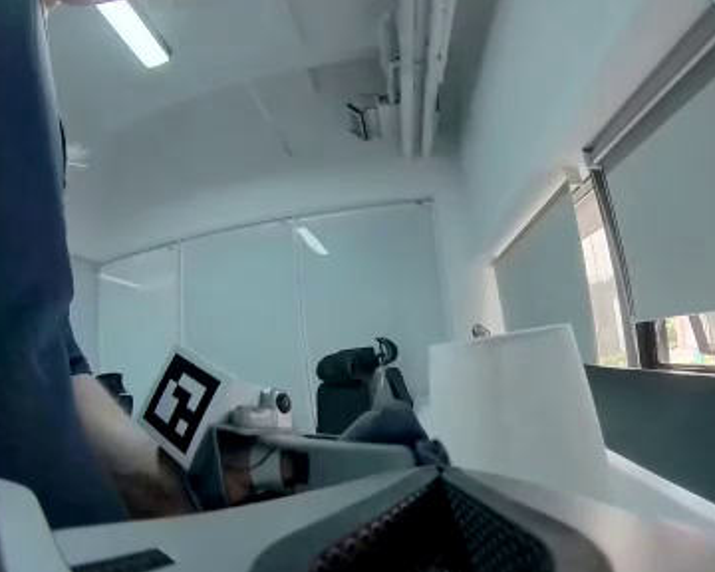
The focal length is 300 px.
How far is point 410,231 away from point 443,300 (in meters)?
0.68

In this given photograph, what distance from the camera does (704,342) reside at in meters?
0.63

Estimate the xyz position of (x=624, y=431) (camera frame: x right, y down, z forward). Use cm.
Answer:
(61.5, 34.3, 47.0)

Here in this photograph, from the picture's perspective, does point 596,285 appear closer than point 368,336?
Yes

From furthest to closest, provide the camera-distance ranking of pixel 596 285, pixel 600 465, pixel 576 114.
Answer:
1. pixel 596 285
2. pixel 576 114
3. pixel 600 465

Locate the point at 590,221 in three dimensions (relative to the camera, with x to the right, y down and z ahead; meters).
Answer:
(0.888, -0.288, 0.943)

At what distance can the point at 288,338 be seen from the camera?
2.64m

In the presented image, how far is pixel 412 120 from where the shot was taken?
2294mm

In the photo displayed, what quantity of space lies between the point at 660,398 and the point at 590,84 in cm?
85.9

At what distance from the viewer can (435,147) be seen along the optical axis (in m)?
2.68

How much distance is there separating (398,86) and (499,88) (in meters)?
1.09

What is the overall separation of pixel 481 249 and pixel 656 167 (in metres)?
1.65

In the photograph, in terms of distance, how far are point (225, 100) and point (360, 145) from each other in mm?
1718

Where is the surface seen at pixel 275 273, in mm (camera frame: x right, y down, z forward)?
(-734, -119, 2781)

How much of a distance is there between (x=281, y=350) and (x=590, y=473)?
105.13 inches

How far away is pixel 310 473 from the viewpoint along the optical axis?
0.17 metres

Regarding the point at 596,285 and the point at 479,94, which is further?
the point at 479,94

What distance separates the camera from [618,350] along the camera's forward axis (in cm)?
82.0

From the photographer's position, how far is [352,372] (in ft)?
4.70

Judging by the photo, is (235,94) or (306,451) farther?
(235,94)

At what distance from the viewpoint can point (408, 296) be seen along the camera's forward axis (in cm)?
248.1

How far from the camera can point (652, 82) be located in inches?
18.77

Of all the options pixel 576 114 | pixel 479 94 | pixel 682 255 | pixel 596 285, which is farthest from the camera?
pixel 479 94
